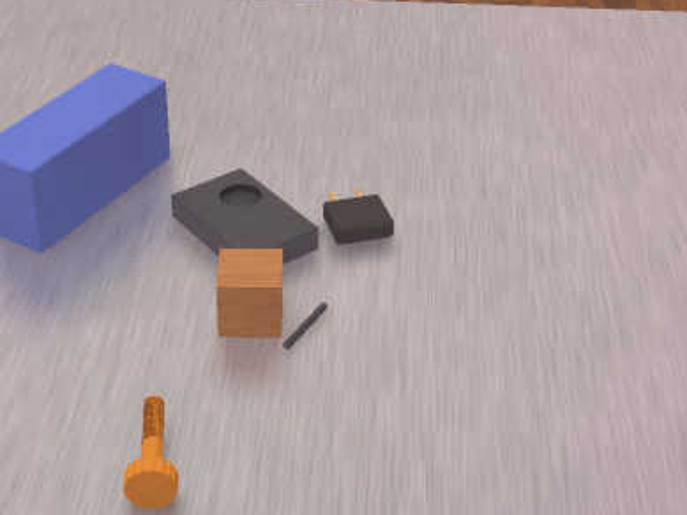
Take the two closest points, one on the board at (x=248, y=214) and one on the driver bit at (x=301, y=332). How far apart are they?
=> About 5 cm
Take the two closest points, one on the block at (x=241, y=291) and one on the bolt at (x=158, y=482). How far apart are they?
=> About 8 cm
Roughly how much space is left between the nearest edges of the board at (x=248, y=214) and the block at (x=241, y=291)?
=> About 2 cm
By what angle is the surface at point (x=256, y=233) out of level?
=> About 0 degrees
